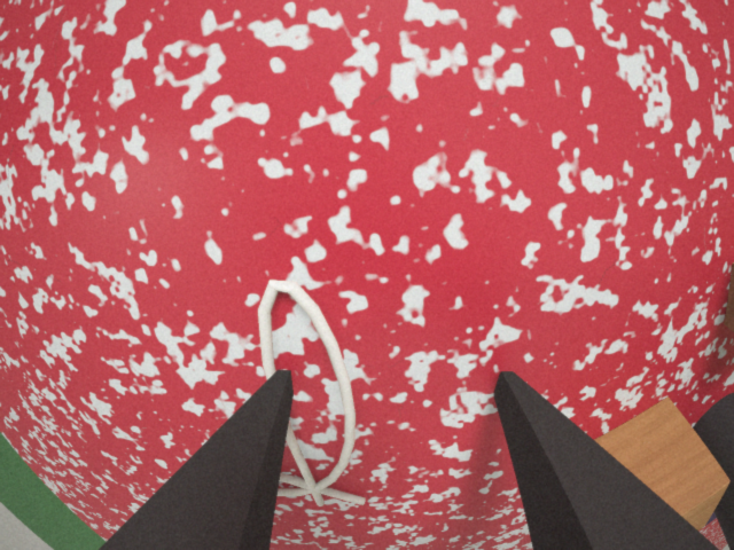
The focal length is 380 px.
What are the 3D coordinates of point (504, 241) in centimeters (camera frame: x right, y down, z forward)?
(3.6, -0.9, 9.6)

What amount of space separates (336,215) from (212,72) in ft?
0.16

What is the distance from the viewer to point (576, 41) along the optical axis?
0.07 metres

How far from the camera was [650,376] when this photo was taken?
12.0 centimetres

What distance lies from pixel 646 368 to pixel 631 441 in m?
0.03

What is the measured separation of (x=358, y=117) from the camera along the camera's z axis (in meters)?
0.08

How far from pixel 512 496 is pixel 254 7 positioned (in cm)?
21.0

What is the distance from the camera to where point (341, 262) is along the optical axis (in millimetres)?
98

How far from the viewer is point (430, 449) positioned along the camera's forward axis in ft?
0.43

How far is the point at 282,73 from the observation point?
0.08 metres

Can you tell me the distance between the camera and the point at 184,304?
0.10 meters

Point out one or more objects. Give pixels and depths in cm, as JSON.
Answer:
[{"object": "block", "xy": [670, 461], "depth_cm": 10.3}]

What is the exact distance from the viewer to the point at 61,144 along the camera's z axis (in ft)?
0.27

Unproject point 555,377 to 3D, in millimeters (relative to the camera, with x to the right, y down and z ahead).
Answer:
(66, 36, 117)

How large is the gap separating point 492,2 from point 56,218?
138mm
